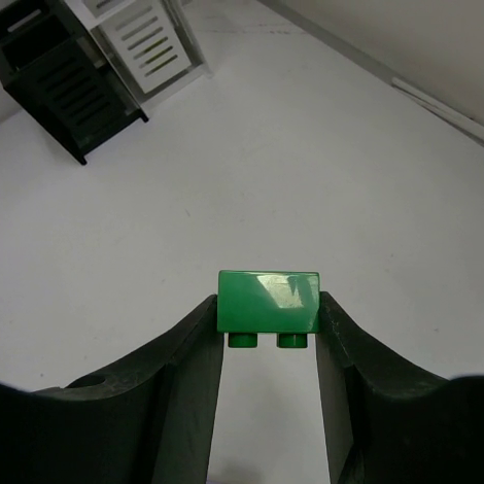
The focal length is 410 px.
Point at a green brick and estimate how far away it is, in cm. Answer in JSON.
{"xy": [277, 303], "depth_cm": 12.8}
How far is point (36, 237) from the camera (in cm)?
49.2
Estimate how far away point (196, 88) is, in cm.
55.7
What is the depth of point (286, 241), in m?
0.399
